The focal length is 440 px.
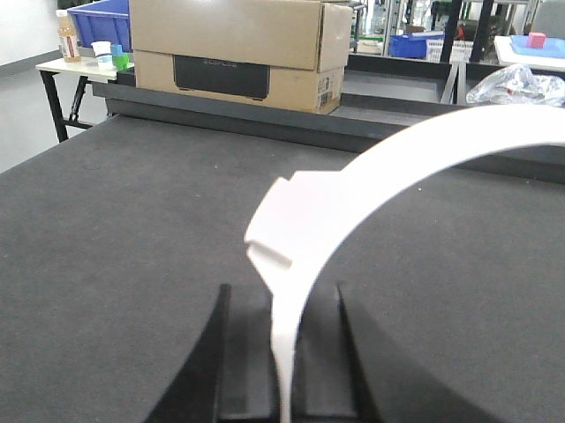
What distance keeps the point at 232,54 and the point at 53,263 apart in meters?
0.57

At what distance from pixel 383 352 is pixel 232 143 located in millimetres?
921

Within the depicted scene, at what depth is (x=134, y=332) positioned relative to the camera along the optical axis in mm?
519

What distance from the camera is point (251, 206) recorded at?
2.473 feet

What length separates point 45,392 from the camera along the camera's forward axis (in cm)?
45.1

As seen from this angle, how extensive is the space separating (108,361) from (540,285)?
55.1 cm

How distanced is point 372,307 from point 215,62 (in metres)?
0.67

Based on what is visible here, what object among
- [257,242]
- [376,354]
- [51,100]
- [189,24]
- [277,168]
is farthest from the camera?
[51,100]

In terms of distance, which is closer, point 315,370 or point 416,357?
point 315,370

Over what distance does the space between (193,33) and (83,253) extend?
0.56m

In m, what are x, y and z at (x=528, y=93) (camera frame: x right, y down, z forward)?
(0.786, -0.335, 1.403)

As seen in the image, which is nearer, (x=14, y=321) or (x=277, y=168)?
(x=14, y=321)

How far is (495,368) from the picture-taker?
1.574 ft

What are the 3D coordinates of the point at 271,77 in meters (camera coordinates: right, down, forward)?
(-0.022, -0.265, 0.953)

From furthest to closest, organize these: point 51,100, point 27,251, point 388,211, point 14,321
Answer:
point 51,100 → point 388,211 → point 27,251 → point 14,321

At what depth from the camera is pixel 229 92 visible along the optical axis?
1003 mm

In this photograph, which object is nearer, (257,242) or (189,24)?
(257,242)

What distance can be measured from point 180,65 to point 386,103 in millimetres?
514

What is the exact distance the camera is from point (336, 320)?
96 mm

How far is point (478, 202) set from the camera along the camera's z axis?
0.77 meters

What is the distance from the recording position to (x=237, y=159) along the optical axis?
913 mm

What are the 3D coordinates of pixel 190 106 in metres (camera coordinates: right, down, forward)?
(-0.213, -0.216, 1.022)

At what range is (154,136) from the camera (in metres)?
1.01
